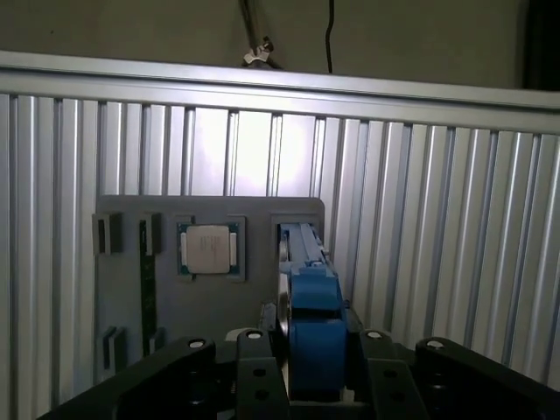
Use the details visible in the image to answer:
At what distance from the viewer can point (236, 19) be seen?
106.4 centimetres

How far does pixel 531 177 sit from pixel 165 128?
0.34 meters

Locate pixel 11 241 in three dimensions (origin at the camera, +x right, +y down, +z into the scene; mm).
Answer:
(-254, 25, 323)

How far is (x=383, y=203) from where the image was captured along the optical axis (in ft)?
1.05

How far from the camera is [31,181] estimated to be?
1.039 feet

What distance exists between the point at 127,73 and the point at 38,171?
12.4 cm

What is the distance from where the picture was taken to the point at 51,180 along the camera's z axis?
1.038ft

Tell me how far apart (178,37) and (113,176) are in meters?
0.93

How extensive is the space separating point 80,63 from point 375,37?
3.265 ft

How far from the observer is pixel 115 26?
3.518 feet

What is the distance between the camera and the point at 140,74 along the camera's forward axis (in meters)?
0.30

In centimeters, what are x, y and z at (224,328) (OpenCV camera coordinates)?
(-5.3, 10.7, 32.3)

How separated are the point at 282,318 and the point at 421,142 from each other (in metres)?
0.24

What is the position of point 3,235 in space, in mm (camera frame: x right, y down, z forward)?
(-262, 20, 322)

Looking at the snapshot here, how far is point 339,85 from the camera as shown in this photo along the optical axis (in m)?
0.31

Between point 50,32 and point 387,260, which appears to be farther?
point 50,32

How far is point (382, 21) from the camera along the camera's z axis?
1069mm

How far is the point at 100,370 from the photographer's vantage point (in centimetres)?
30.7

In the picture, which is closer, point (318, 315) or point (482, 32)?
point (318, 315)

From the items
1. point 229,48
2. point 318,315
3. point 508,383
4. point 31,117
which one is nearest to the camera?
point 508,383

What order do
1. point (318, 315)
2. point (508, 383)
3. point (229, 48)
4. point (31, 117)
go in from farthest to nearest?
point (229, 48) → point (31, 117) → point (318, 315) → point (508, 383)

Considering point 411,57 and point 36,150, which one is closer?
point 36,150

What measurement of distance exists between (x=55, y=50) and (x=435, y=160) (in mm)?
1245
